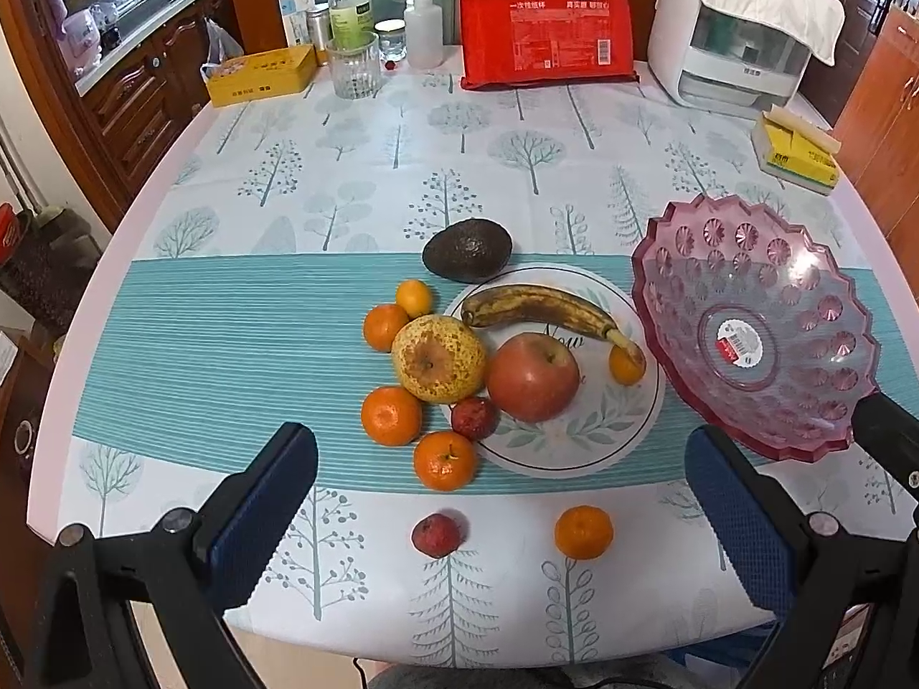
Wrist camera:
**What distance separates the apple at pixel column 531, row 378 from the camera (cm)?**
About 31.0 centimeters

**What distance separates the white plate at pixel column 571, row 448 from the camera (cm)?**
About 33.0 centimeters

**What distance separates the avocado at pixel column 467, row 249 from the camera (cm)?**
About 38.0 centimeters

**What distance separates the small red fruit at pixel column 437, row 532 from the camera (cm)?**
About 26.5 centimeters

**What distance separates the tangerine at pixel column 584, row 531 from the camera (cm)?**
About 26.5 centimeters

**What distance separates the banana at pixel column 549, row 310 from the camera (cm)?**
About 36.7 centimeters

